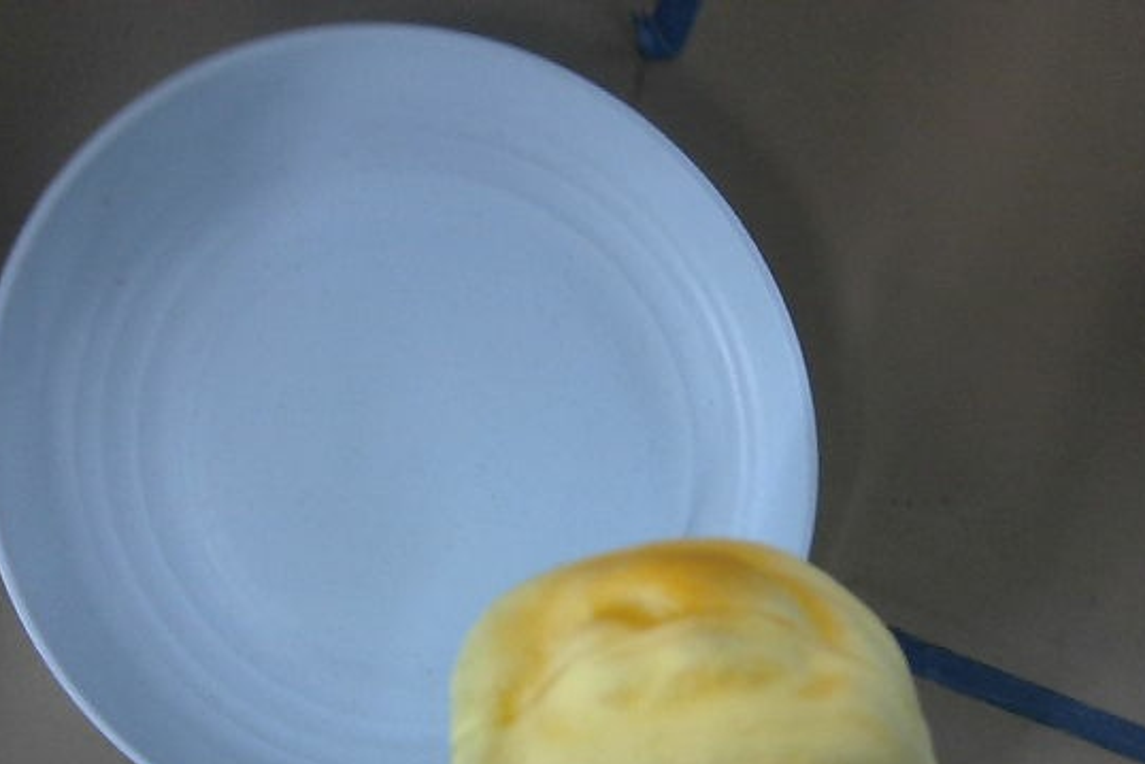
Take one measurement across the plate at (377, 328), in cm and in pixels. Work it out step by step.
Real size ≈ 19.5 cm
Edges: (59, 680), (674, 148)
Size in the image = sqrt((674 - 59)^2 + (680 - 148)^2) = 813 px
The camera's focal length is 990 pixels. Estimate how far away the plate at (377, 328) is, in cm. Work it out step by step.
Depth = focal length * real size / size in the image = 990 * 19.5 / 813 = 23.7 cm
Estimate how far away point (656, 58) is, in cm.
24.3
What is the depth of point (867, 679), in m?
0.14
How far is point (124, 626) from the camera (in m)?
0.26
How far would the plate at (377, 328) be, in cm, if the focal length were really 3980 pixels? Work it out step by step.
Depth = focal length * real size / size in the image = 3980 * 19.5 / 813 = 95.5 cm
